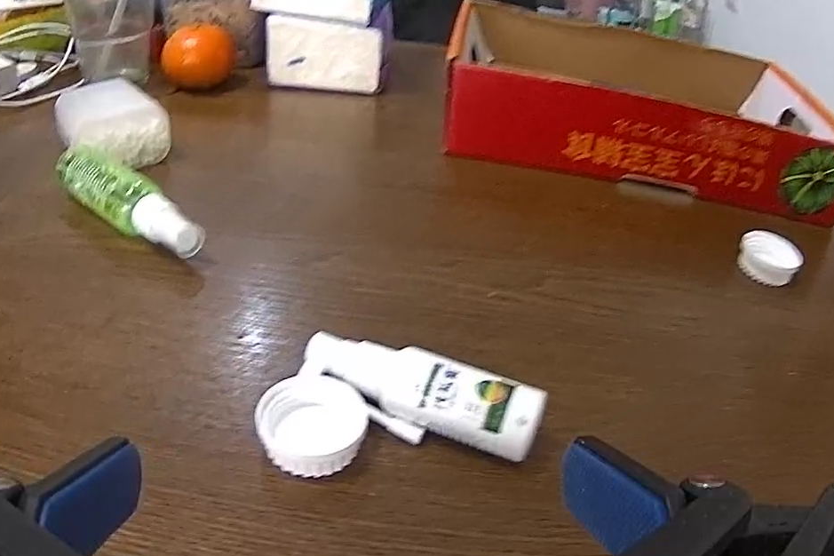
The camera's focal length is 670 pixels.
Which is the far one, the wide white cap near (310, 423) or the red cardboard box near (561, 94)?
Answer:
The red cardboard box
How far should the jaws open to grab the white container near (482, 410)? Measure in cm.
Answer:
2.7 cm
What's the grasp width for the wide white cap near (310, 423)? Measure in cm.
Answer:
4.2 cm
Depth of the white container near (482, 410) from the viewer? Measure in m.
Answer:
0.237 m
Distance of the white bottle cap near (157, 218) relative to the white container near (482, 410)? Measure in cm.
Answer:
19.9 cm
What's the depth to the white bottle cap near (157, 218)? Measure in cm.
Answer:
33.9 cm
